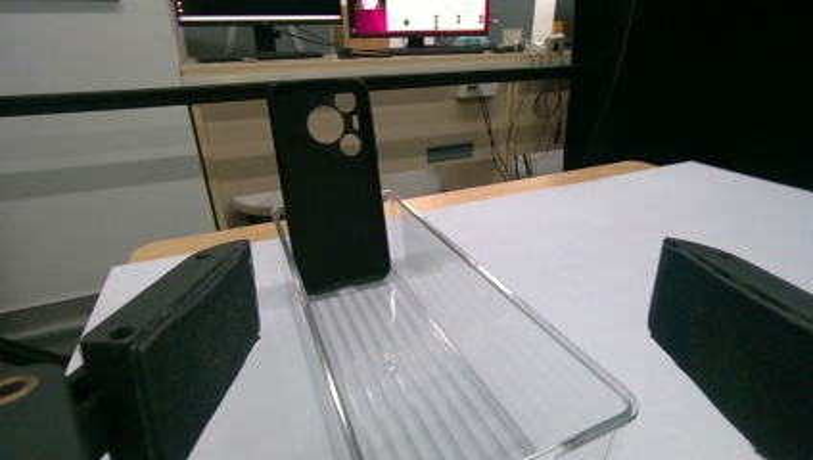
### How long is the black phone case seen at (351,206) please?
16.3 centimeters

### Can you estimate how wide the black phone case seen at (351,206) actually is?
7.8 centimeters

### Quick one: depth of the black phone case seen at (351,206)?
33.9 centimeters

